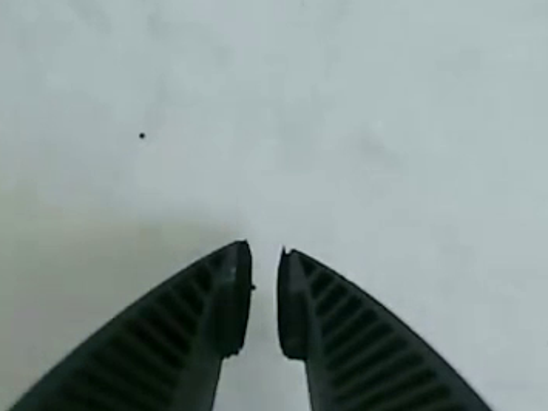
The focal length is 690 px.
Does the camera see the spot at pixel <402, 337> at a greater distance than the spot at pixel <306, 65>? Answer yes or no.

no

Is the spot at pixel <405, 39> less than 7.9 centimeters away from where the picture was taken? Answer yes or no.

no

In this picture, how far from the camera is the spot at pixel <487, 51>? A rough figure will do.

15 centimeters, roughly.

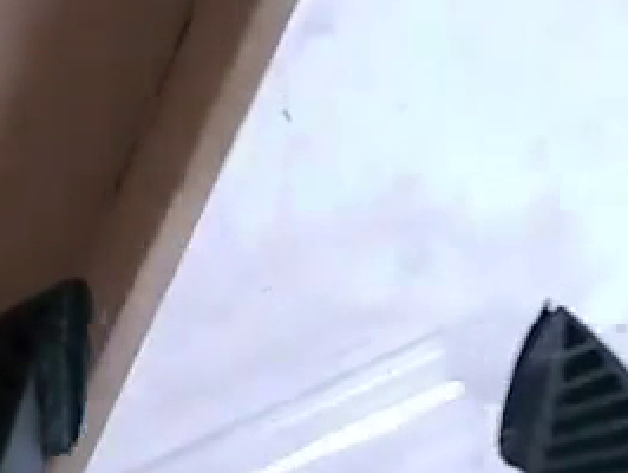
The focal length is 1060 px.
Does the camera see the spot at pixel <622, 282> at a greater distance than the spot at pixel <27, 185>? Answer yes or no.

yes

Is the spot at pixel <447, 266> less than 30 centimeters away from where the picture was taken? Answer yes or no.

yes

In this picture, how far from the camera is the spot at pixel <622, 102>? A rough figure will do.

19 centimeters, roughly.

